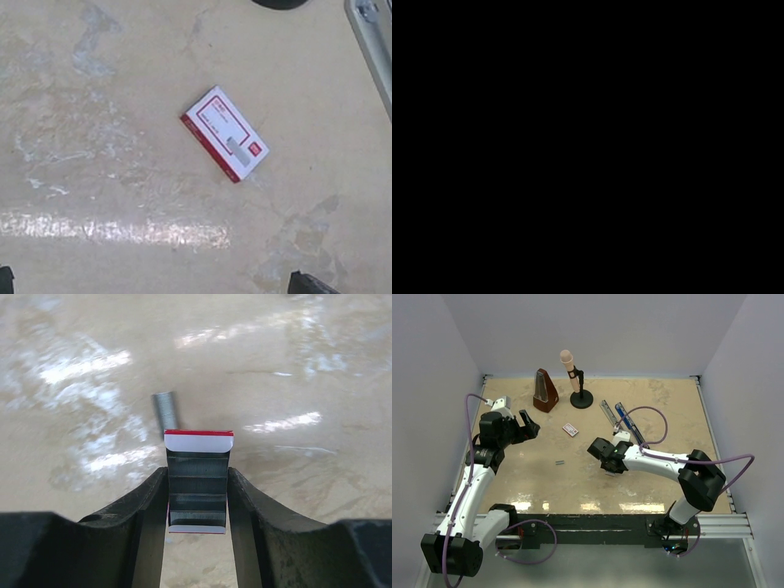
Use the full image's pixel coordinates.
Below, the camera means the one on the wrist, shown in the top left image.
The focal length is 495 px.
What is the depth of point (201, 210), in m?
0.378
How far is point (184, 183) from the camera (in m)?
0.375
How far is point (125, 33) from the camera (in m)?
0.372
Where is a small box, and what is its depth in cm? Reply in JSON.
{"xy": [226, 133], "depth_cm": 38.4}
